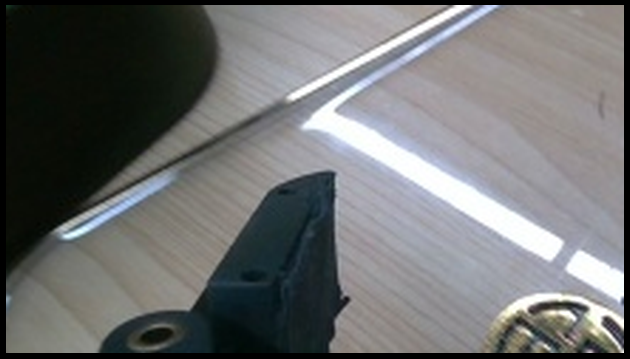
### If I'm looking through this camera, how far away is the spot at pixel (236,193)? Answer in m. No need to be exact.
0.20 m.

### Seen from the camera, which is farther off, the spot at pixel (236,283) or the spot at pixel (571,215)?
The spot at pixel (571,215).

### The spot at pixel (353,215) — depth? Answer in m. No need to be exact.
0.18 m.

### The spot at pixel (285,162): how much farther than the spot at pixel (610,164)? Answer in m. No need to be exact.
0.03 m.

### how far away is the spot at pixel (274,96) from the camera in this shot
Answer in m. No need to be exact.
0.22 m.

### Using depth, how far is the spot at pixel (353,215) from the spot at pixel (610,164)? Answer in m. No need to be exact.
0.08 m.

